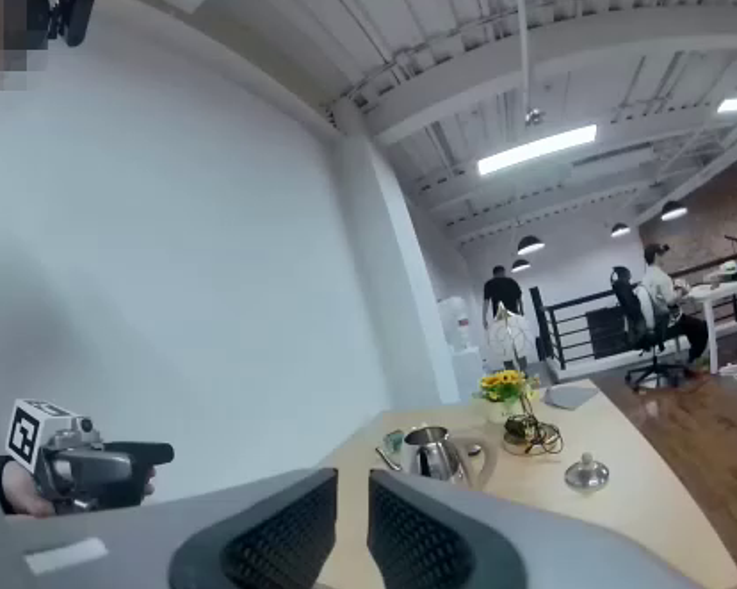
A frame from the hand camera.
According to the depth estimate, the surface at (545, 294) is 4.52m from the camera.
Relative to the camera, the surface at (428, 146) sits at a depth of 2.80m.
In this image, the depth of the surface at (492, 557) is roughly 0.04m.
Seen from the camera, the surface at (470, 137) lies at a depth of 2.74m.
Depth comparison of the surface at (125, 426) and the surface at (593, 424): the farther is the surface at (593, 424).
